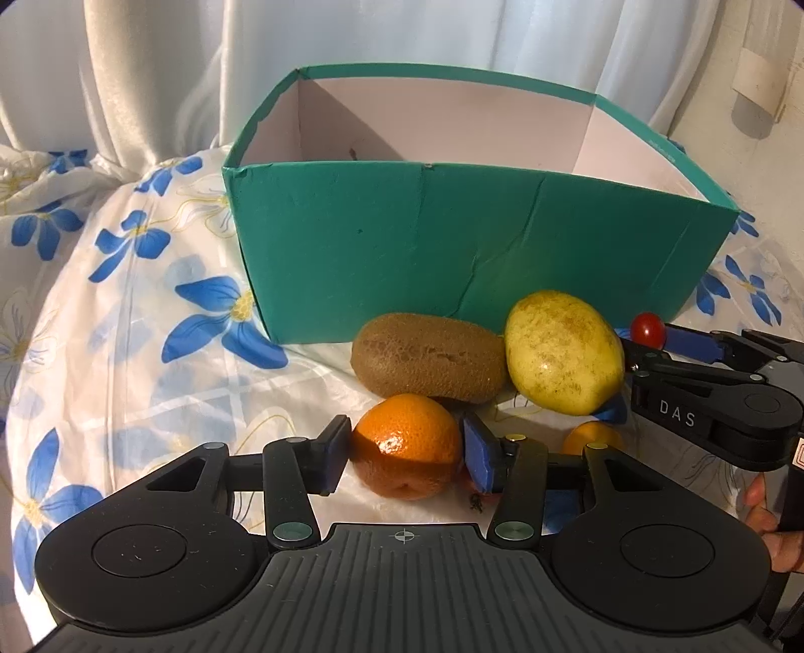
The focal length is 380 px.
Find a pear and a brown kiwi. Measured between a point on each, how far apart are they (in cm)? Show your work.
Pear: at (562, 350), depth ~ 15.4 cm
Brown kiwi: at (400, 352), depth ~ 16.7 cm
Offset across the image ~ 7.1 cm
Depth offset = 16.7 - 15.4 = 1.3 cm
Total distance = sqrt(offset across the image**2 + depth offset**2) = sqrt(7.1**2 + 1.3**2) = 7.2 cm
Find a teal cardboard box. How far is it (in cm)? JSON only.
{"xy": [381, 189], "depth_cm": 13.3}
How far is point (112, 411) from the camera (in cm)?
16.4
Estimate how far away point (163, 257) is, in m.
0.241
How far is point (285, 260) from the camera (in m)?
0.156
